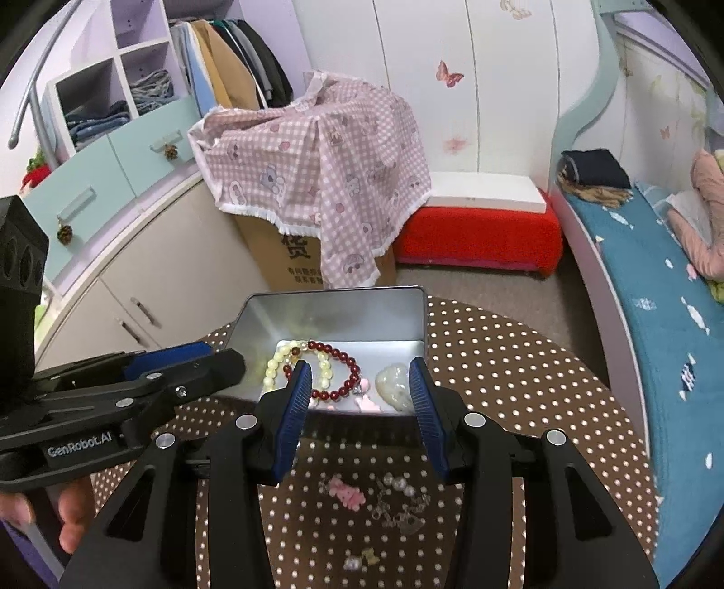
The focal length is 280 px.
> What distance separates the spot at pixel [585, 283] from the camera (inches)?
29.4
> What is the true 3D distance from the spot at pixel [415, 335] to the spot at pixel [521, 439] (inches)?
6.5
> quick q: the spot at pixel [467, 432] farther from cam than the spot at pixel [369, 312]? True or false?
false
